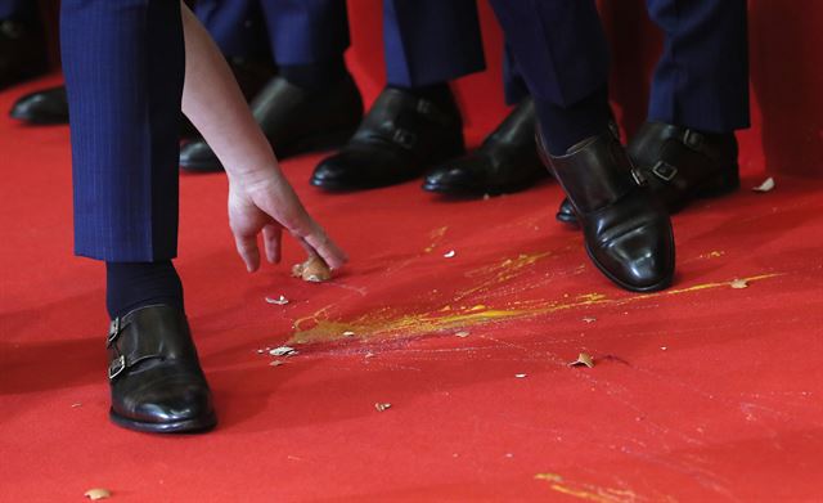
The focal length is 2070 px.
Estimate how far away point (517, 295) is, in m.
2.234
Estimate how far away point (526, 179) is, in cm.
269.1
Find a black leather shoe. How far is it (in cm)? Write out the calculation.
Location: (292, 121)
Edges: (180, 157), (361, 99)
Apparent size = sqrt((361 - 180)**2 + (157 - 99)**2) = 190 px
Physical size ~ 27.3 cm
Depth = focal length * physical size / apparent size = 2070 * 27.3 / 190 = 297.4 cm
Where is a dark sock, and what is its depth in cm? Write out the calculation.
Location: (140, 286)
Edges: (106, 290), (180, 283)
Apparent size = sqrt((180 - 106)**2 + (290 - 283)**2) = 74 px
Physical size ~ 7.3 cm
Depth = focal length * physical size / apparent size = 2070 * 7.3 / 74 = 204.2 cm
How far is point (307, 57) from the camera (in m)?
2.917
